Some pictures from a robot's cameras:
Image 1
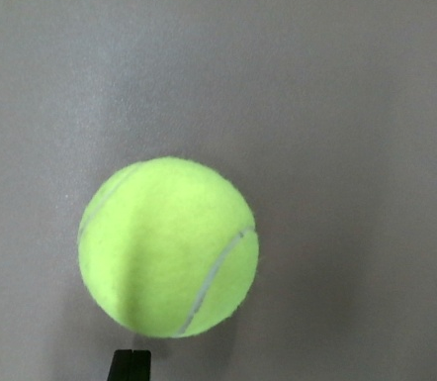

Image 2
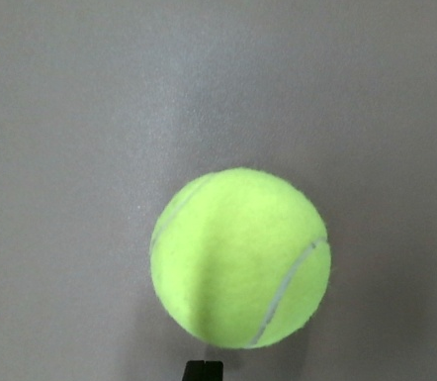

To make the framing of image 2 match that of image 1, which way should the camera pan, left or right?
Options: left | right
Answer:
right
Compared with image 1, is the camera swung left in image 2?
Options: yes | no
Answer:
yes
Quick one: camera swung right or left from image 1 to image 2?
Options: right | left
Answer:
left
